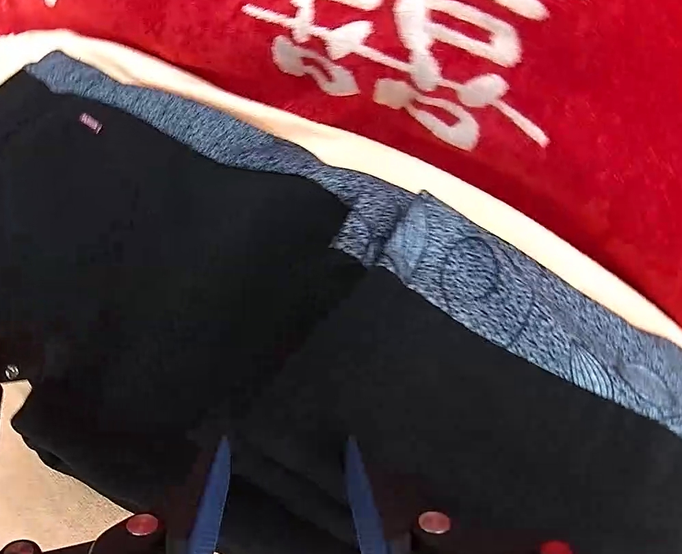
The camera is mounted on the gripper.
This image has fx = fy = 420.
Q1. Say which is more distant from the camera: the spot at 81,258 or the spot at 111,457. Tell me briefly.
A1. The spot at 81,258 is farther.

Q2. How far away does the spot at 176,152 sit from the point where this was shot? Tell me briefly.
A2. I'd estimate 25.8 cm.

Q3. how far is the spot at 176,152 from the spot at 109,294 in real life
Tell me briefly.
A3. It's about 10.6 cm.

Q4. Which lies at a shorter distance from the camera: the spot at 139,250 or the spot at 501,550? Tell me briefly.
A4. Going with the spot at 501,550.

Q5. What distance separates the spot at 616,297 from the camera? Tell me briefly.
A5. The spot at 616,297 sits about 22.8 cm away.

